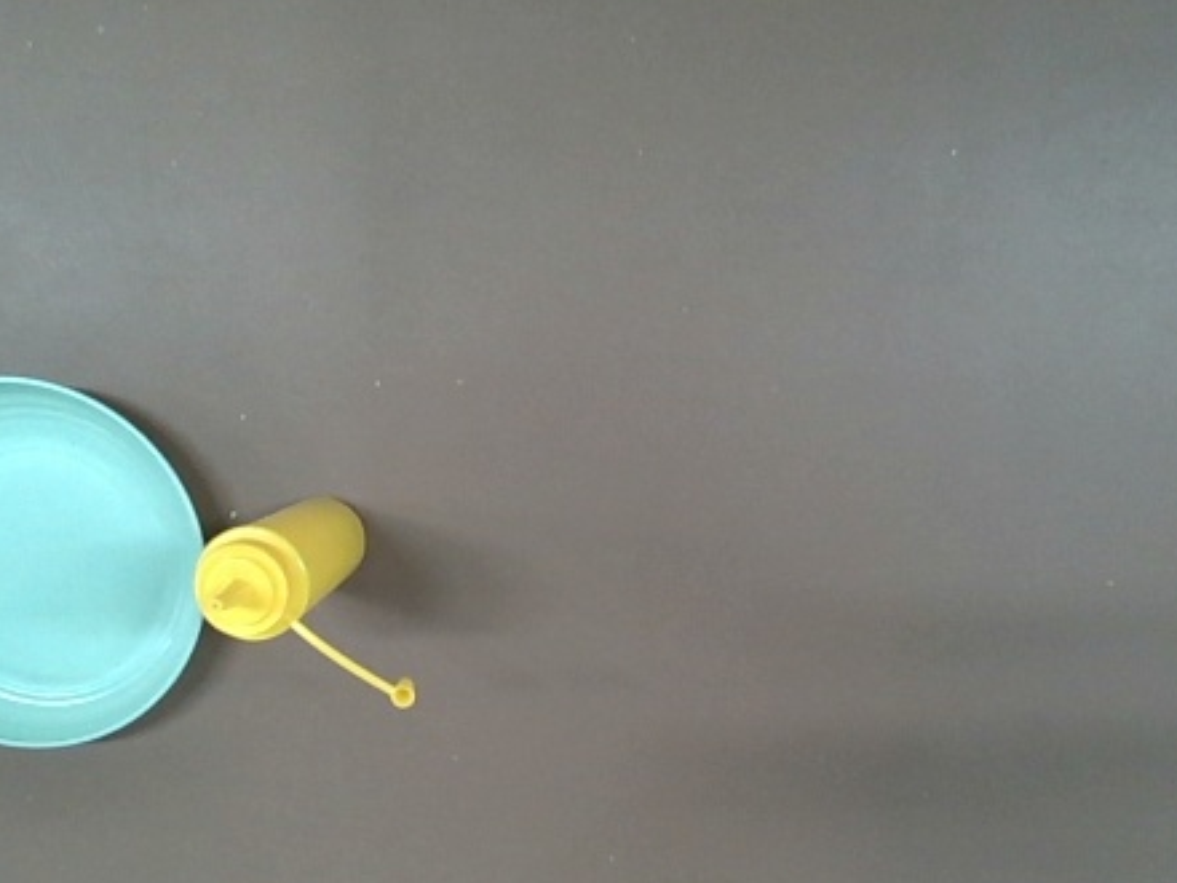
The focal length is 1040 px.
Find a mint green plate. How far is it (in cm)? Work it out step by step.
Pixel: (12, 528)
Endpoints: (17, 378), (17, 745)
Size in the image = 745 - 378 = 367 px
Actual size ≈ 19.7 cm
Depth = focal length × actual size / size in the image = 1040 × 19.7 / 367 = 55.8 cm
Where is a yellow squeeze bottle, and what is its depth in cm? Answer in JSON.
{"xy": [274, 568], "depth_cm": 41.0}
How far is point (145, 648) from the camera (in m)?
0.561
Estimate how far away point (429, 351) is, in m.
0.542
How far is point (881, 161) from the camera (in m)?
0.523
